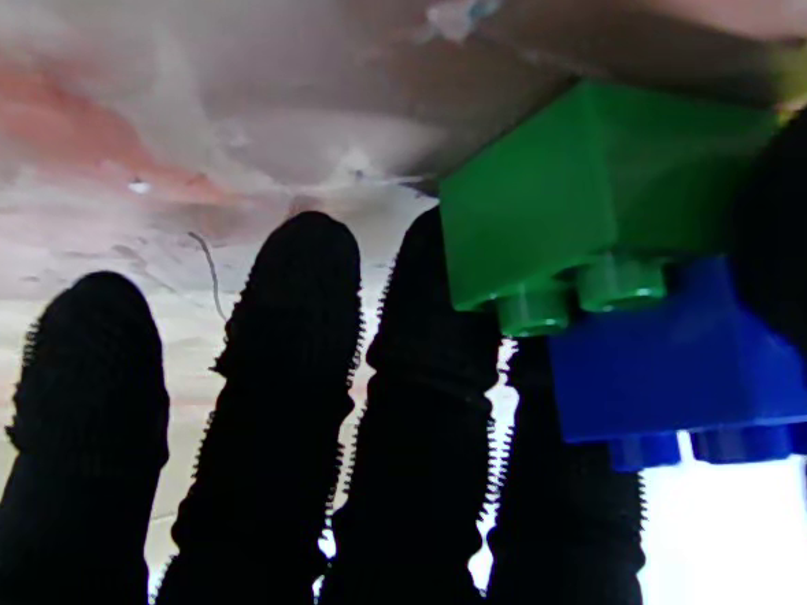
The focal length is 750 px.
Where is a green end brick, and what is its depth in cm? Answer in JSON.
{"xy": [591, 197], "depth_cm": 8.2}
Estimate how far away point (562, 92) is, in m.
0.086
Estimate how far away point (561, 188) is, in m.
0.086
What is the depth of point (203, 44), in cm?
7.2
